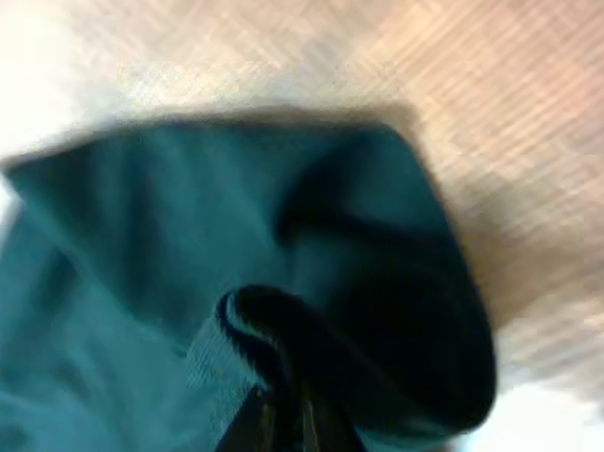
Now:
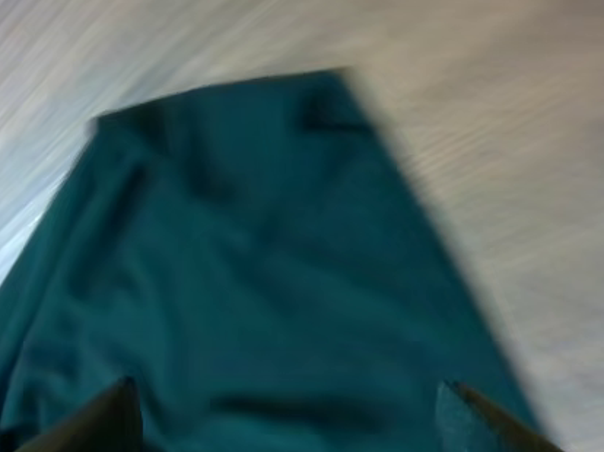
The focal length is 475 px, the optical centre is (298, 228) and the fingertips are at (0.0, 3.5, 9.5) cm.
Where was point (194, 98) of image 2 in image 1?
[145, 142]
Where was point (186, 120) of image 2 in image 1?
[129, 181]
